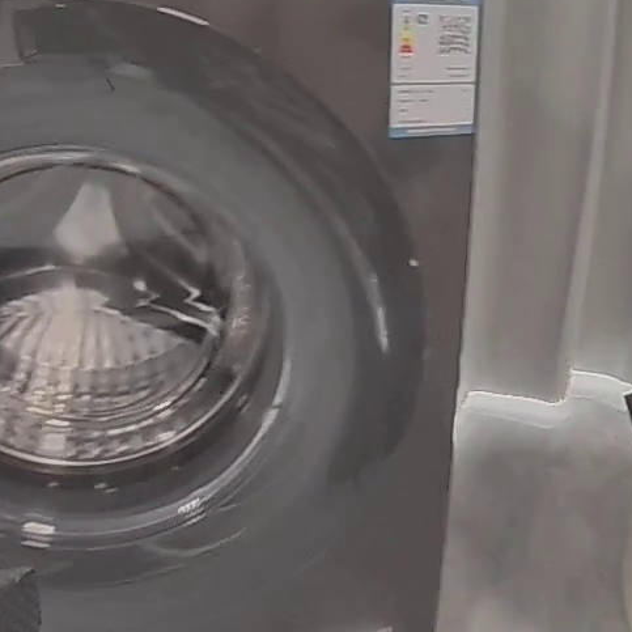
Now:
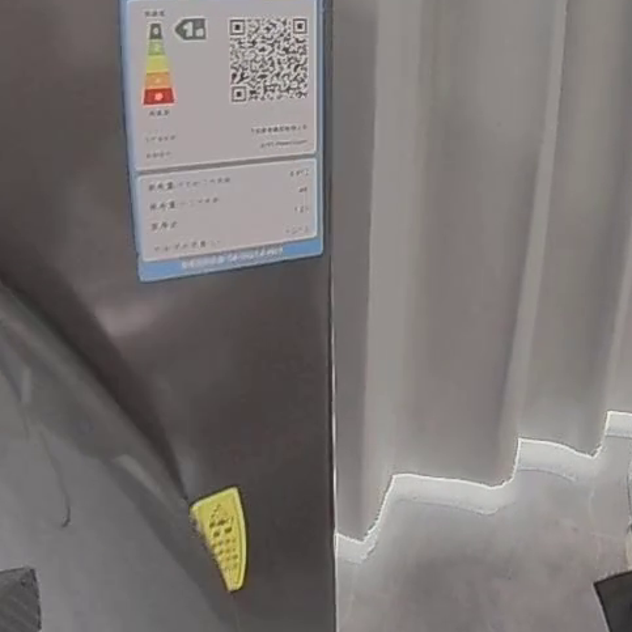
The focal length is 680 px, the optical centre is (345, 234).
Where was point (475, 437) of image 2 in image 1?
[537, 360]
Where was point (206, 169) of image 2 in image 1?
[424, 85]
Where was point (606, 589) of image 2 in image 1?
[631, 400]
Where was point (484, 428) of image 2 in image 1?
[545, 354]
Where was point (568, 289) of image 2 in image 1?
[614, 240]
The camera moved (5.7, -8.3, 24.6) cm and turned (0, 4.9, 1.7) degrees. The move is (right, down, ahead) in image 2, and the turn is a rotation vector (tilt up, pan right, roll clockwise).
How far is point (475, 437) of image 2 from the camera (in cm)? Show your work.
Same point in image 1: (537, 360)
Lens distortion: too large to triangulate
Depth ≈ 95.6 cm
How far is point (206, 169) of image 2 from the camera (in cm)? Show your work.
Same point in image 1: (424, 85)
Lens distortion: small
Corrected for the turn = (424, 85) rotated by (0, -4.9, -1.7) degrees = (361, 84)
Disparity in x = 361 - 206 = 155 px
Pixels from centre = 361 - 345 = 16 px
Depth = (focal length * move right - pixels from centre * move ahead) / disparity = (680 * 5.7 - 16 * 24.6) / 155 = (3876 - 393.6) / 155 = 3482.4 / 155 = 22.5 cm
